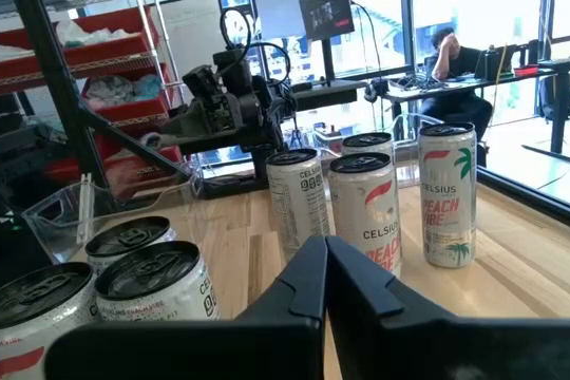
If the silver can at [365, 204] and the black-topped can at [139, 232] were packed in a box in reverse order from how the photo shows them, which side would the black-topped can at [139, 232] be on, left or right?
right

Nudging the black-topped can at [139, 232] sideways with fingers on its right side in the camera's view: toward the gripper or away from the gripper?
away from the gripper

